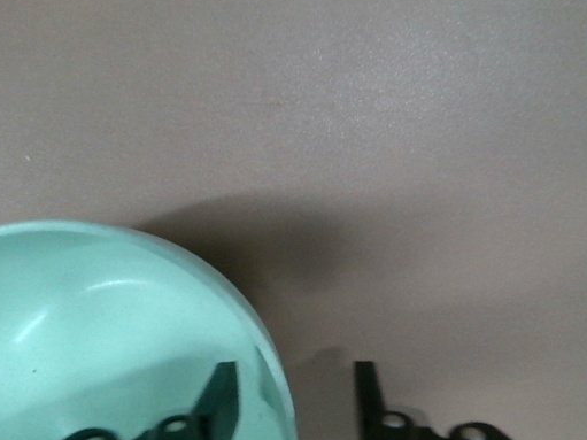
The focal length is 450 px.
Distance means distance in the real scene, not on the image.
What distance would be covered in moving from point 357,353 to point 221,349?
53 millimetres

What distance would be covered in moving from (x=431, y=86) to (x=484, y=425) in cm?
11.3

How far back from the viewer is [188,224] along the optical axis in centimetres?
17.2

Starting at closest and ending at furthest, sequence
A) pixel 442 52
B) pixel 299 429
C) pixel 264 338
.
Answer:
1. pixel 264 338
2. pixel 442 52
3. pixel 299 429

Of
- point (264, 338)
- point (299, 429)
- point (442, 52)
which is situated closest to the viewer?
point (264, 338)

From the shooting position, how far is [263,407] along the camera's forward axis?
163mm

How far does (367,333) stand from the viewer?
172 millimetres

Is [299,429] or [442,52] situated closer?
[442,52]

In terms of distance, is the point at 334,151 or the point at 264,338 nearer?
the point at 264,338

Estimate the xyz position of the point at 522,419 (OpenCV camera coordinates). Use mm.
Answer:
(92, 81, 171)

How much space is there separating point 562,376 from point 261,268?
0.416 feet

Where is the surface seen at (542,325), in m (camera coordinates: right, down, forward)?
(0.097, 0.041, 0.166)

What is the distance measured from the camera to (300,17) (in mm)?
159

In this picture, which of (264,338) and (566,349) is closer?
(264,338)

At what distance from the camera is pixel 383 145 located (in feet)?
0.534

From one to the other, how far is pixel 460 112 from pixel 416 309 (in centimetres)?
7.6

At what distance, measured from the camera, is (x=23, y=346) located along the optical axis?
6.88 inches

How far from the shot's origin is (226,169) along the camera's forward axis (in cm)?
16.8

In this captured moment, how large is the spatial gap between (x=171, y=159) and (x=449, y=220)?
0.106 metres

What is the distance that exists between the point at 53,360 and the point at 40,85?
0.341 feet

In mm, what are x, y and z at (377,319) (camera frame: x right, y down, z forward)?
(33, 39, 171)

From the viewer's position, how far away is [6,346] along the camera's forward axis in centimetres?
17.2

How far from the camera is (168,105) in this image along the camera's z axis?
0.166 meters
